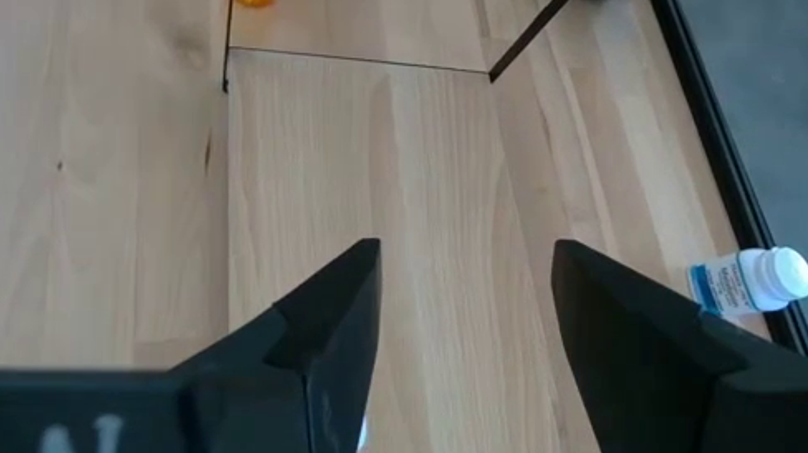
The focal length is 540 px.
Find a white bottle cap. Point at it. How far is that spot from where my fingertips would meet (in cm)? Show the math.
Where the fingertips would meet: pixel (466, 273), depth ≈ 10.9 cm
White bottle cap: pixel (790, 270), depth ≈ 41.2 cm
Forward = object depth - fingertip depth = 41.2 - 10.9 = 30.3 cm
Right of the fingertips ≈ 28.0 cm
Down from the fingertips ≈ 5.0 cm
Distance = √(forward² + right² + down²) = √(30.3² + 28.0² + 5.0²) = 41.6 cm
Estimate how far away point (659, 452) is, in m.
0.07
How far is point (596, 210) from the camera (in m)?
0.48
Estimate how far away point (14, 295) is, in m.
0.30
